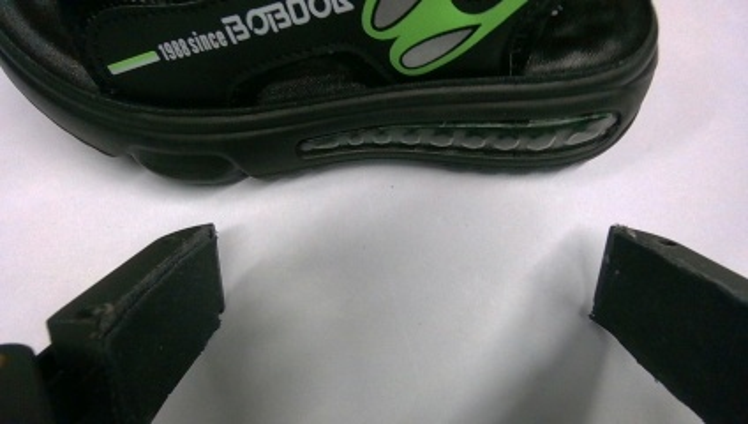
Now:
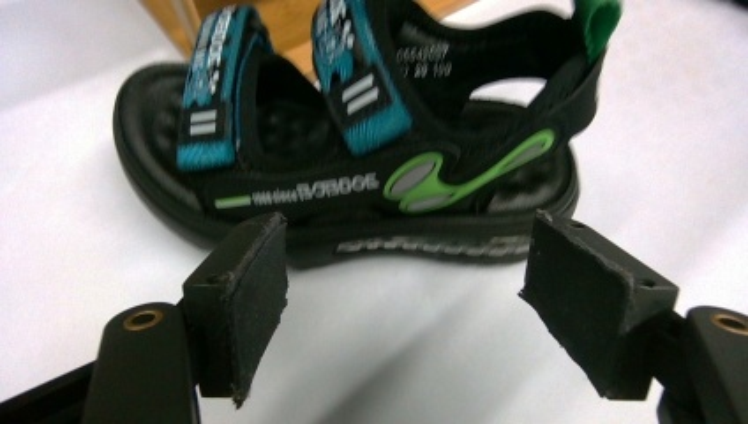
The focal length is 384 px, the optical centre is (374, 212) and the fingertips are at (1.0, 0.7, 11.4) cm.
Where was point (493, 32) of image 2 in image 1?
out of view
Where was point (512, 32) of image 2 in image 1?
out of view
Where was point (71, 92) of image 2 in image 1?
out of view
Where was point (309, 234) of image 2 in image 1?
[257, 120]
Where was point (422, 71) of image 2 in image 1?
out of view
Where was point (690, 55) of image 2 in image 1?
out of view
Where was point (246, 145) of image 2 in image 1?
out of view
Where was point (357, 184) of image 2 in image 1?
[317, 4]
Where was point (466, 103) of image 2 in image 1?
out of view
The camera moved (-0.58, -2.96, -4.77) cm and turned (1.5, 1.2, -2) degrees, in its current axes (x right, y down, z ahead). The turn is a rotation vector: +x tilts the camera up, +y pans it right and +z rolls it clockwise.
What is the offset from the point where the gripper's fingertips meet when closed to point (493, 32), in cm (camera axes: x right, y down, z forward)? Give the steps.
In image 1: out of view, so can't triangulate
Estimated depth ≈ 13.9 cm
Right of the camera = (x - centre x) × depth / focal length = (493 - 374) × 13.9 / 384 = 4.3 cm
Down from the camera = (y - centre y) × depth / focal length = (32 - 212) × 13.9 / 384 = -6.5 cm
Offset = (right, down, depth) - fingertips = (4.3, -6.5, 13.9) - (1.0, 0.7, 11.4) = (3.3, -7.2, 2.5) cm
If I closed now, would that point be between the fingertips? no
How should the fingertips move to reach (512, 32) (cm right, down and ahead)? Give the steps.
In image 1: out of view, so can't triangulate
Estimated depth ≈ 13.7 cm
Right of the camera = (x - centre x) × depth / focal length = (512 - 374) × 13.7 / 384 = 4.9 cm
Down from the camera = (y - centre y) × depth / focal length = (32 - 212) × 13.7 / 384 = -6.4 cm
Offset = (right, down, depth) - fingertips = (4.9, -6.4, 13.7) - (1.0, 0.7, 11.4) = (3.9, -7.1, 2.3) cm
If I closed now, would that point be between the fingertips? no
